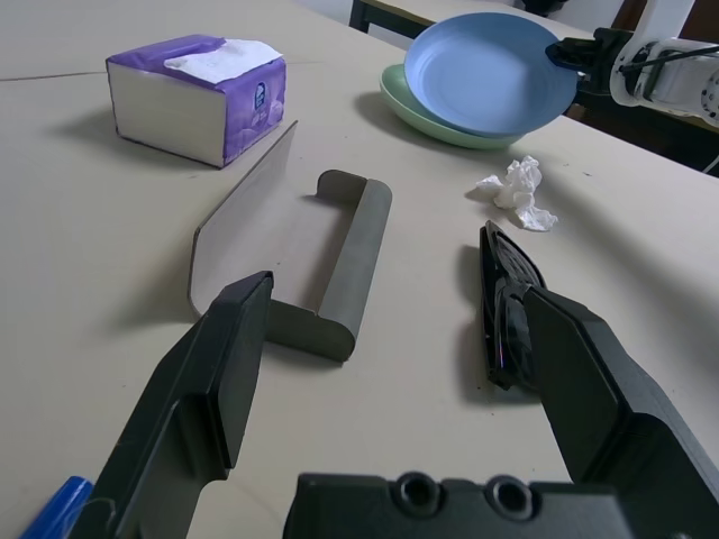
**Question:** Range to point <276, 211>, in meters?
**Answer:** 0.328 meters

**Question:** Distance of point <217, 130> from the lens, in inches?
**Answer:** 13.2 inches

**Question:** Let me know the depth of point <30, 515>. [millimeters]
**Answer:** 152 millimeters

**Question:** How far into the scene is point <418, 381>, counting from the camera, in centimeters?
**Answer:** 23.5 centimeters

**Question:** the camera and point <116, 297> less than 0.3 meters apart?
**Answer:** Yes

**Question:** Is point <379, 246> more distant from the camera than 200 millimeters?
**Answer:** Yes

